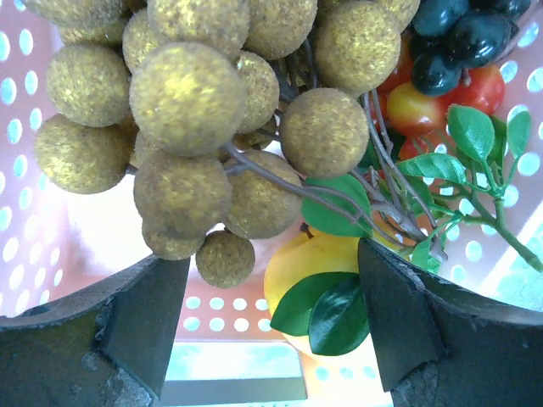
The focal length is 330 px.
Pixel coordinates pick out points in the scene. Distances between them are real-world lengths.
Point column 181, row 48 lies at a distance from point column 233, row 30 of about 1.2 centimetres.
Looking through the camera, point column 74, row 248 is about 19.9 centimetres away.
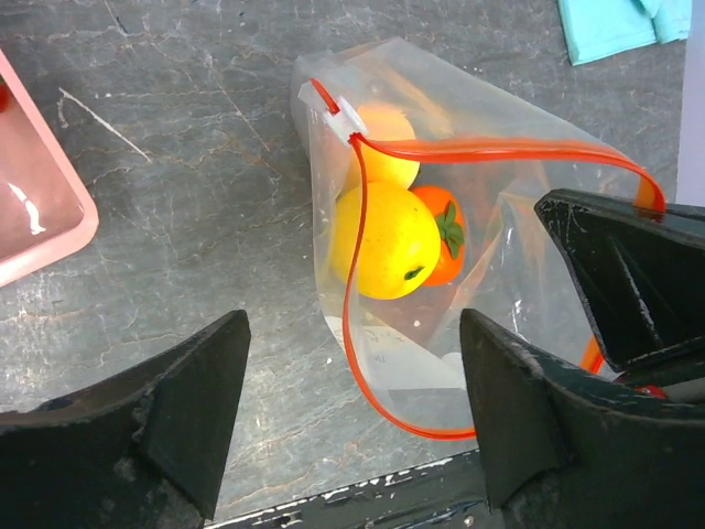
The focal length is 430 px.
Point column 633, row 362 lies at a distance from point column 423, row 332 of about 27.1 centimetres.
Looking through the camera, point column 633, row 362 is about 16.4 centimetres away.
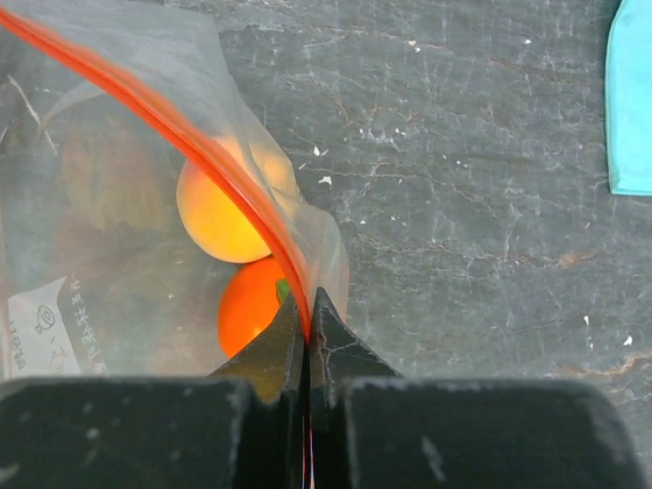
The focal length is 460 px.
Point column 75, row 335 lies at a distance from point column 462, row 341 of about 31.2 centimetres.
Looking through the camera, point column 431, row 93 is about 39.4 centimetres away.
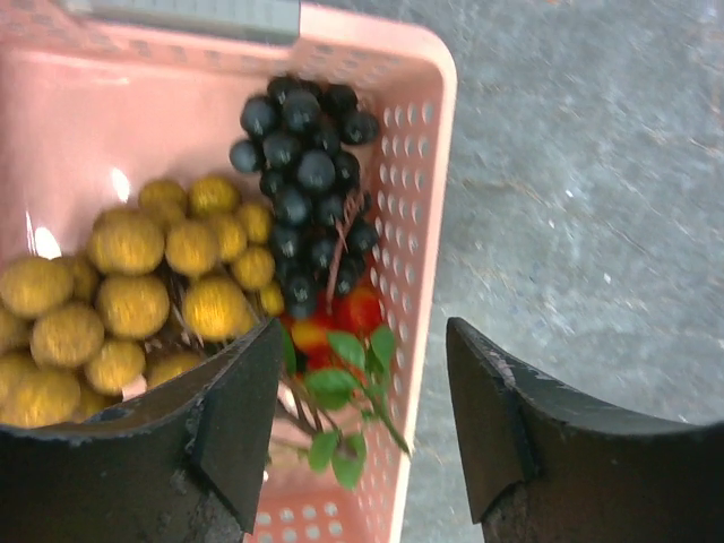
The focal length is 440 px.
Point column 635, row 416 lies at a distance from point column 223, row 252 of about 16.9 centimetres.
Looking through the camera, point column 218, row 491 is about 8.5 centimetres away.
